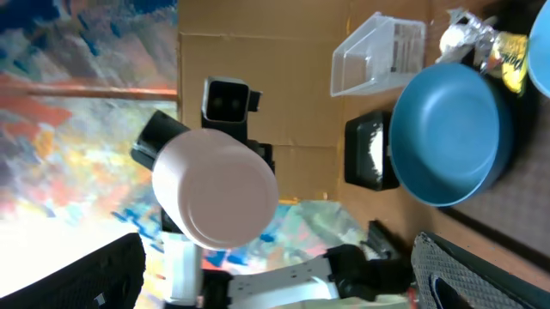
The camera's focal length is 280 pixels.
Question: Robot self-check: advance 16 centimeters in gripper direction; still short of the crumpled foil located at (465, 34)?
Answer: Yep.

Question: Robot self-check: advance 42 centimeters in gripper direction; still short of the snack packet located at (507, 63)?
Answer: Nope.

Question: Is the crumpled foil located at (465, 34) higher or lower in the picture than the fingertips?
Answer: Higher.

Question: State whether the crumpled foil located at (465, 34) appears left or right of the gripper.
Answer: right

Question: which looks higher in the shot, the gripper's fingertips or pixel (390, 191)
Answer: Pixel (390, 191).

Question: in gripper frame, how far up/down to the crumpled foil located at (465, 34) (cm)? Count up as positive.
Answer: 6.2

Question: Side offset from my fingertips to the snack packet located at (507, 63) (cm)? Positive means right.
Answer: 25.2

